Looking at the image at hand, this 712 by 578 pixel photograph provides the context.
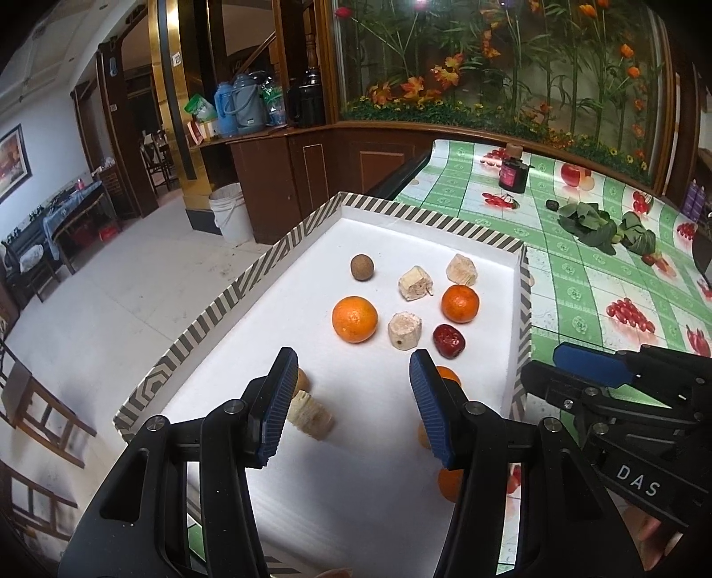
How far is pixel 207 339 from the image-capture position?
0.190m

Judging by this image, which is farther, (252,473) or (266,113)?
(266,113)

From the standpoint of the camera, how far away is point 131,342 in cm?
118.9

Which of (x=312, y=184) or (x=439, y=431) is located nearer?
(x=439, y=431)

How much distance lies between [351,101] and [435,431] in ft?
4.951

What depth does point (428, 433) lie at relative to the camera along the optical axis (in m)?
0.085

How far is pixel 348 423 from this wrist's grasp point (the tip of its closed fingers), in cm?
6.0

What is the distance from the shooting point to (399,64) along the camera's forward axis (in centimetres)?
96.9

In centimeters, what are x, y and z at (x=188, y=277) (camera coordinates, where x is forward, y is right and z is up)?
(157.9, -108.3, 9.0)

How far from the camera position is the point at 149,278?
162.7 centimetres

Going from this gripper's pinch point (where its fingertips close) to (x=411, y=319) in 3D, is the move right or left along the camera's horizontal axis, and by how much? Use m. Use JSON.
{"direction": "right", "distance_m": 0.044}

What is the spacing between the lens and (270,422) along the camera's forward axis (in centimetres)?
7.6

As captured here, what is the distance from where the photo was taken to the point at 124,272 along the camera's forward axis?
1.747 metres

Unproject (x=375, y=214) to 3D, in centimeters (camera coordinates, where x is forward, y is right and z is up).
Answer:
(31.6, 2.7, 9.0)

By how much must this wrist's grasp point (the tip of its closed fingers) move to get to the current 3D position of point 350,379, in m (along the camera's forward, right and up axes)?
(0.056, -0.001, -0.028)

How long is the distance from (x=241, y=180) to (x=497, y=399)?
1687mm

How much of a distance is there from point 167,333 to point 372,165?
1411mm

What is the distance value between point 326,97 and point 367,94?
0.207m

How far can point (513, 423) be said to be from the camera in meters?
0.072

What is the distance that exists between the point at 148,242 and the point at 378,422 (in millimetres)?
2808

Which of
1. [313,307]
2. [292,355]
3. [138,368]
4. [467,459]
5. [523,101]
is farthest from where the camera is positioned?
[138,368]

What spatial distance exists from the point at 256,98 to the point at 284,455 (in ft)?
5.282

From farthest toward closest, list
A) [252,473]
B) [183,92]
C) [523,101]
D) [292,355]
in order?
[183,92] → [523,101] → [252,473] → [292,355]

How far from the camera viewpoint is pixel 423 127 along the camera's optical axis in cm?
105.3

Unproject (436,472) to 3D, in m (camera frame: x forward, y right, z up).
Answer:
(0.134, 0.051, -0.110)

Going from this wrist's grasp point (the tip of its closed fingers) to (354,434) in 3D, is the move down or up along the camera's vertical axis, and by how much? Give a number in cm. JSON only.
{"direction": "down", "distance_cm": 5.6}
